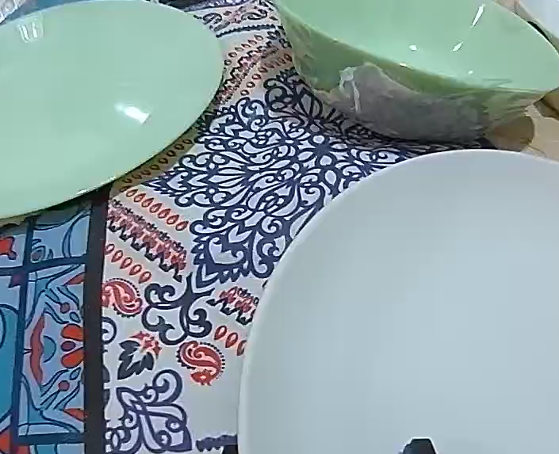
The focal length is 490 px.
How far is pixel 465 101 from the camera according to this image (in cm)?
17.3

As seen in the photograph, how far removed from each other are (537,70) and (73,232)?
221 millimetres

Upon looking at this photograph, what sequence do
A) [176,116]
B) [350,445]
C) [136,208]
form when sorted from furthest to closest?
[176,116] > [136,208] > [350,445]

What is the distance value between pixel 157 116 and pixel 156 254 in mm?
79

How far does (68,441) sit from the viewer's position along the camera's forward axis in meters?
0.133

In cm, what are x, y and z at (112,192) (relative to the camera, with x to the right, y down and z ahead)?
(-6.9, -1.6, 19.4)

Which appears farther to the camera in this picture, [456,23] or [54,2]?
[54,2]

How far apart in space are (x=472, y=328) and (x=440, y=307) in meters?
0.012

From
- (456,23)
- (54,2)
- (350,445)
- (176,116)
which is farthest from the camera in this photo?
(54,2)

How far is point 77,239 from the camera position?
7.07 inches

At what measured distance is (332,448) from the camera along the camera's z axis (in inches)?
4.13

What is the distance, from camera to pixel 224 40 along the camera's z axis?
0.260m

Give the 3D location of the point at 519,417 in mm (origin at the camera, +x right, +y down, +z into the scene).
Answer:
(71, 54, 123)

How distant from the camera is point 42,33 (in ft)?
0.876

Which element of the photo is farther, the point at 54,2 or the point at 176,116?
the point at 54,2

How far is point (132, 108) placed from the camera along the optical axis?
232mm

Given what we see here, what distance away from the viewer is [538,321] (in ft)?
0.471

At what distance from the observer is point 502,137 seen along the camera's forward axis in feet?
0.703

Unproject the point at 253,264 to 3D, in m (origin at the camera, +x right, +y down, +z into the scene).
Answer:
(-0.009, 0.013, 0.169)

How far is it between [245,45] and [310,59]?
0.245 feet

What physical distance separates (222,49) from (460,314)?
190 mm

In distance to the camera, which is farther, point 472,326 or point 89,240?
point 89,240

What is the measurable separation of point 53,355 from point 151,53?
0.177 metres
